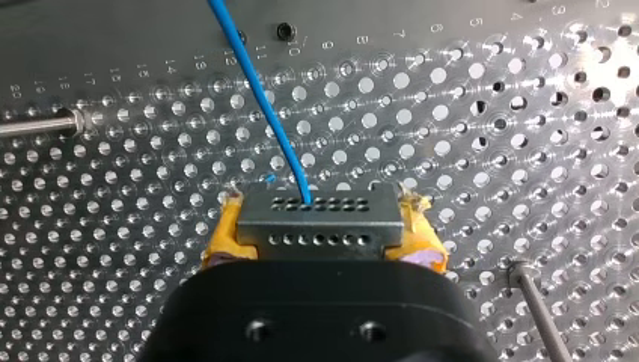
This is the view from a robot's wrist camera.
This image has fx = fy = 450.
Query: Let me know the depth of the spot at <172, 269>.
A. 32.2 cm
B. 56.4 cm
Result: A
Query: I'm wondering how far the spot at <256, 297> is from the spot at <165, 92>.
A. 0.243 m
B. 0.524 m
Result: A
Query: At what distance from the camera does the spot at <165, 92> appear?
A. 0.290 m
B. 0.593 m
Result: A
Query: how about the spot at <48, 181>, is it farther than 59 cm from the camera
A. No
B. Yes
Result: A
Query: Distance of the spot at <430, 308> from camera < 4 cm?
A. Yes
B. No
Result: B
